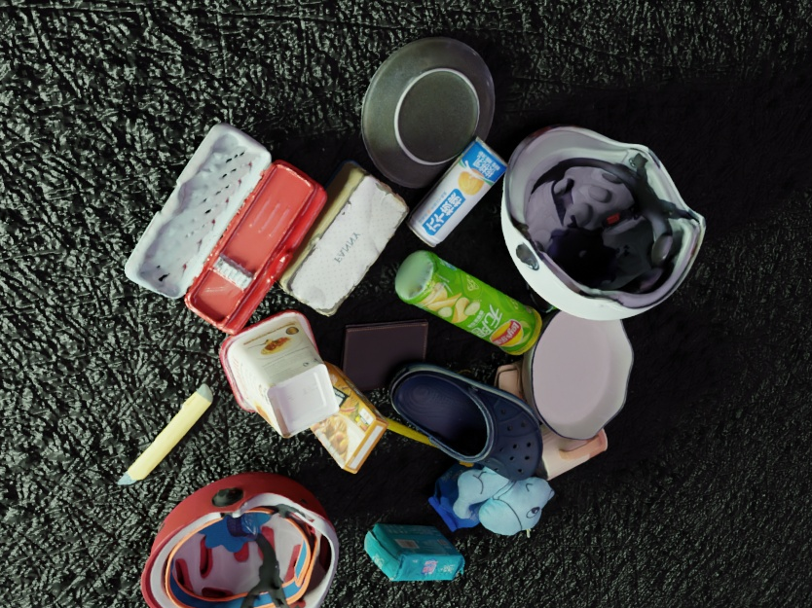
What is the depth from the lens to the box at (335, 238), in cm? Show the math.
Opposite edges: (379, 180), (299, 302)
Physical size parallel to the image plane ≈ 17.1 cm
Size in the image = √((379 − 299)² + (302 − 180)²) = 146 px
Focal length ≈ 890 px
Depth = focal length × physical size ÷ size in the image = 890 × 17.1 ÷ 146 = 104.2 cm
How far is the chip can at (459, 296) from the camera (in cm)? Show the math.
Opposite edges: (398, 267), (538, 337)
Physical size parallel to the image plane ≈ 20.5 cm
Size in the image = √((538 − 398)² + (337 − 267)²) = 157 px
Depth = focal length × physical size ÷ size in the image = 890 × 20.5 ÷ 157 = 116.2 cm
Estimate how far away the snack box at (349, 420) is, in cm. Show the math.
Opposite edges: (325, 364), (386, 430)
Physical size parallel to the image plane ≈ 11.1 cm
Size in the image = √((386 − 325)² + (430 − 364)²) = 90 px
Depth = focal length × physical size ÷ size in the image = 890 × 11.1 ÷ 90 = 109.8 cm
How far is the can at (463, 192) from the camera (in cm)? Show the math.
Opposite edges: (494, 152), (416, 236)
Physical size parallel to the image plane ≈ 14.0 cm
Size in the image = √((494 − 416)² + (236 − 152)²) = 115 px
Depth = focal length × physical size ÷ size in the image = 890 × 14.0 ÷ 115 = 108.3 cm
